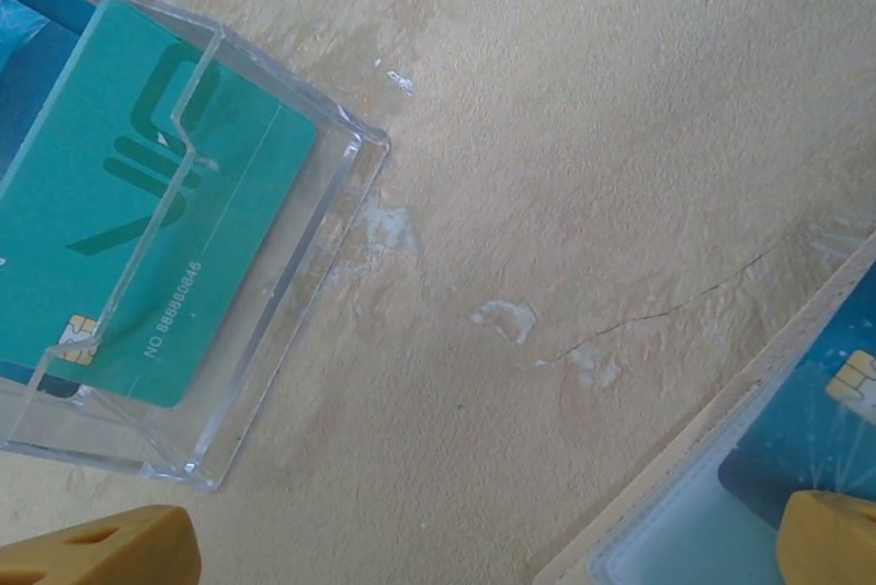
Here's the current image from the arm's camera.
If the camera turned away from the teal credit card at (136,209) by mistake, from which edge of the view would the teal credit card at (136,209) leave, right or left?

left

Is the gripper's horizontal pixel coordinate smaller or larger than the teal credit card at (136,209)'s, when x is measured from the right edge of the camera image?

smaller

